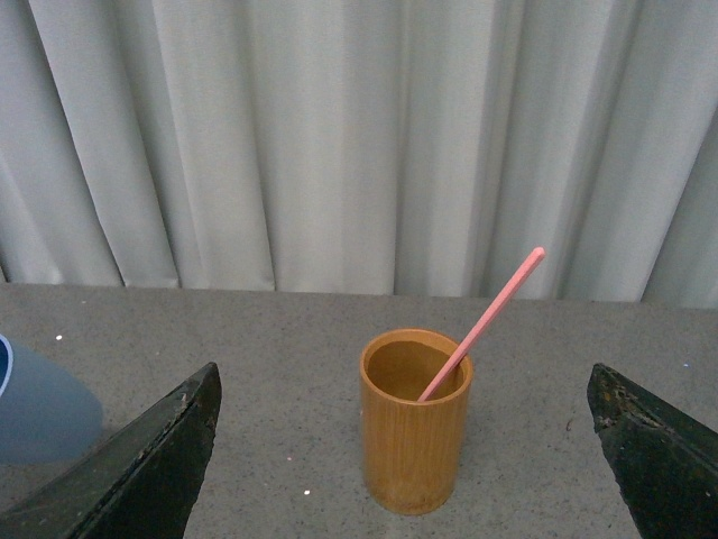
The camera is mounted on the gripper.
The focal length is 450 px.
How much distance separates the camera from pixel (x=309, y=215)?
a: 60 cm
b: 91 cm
a
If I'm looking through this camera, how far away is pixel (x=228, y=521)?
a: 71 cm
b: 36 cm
b
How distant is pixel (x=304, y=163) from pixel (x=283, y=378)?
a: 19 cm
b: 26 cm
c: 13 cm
b
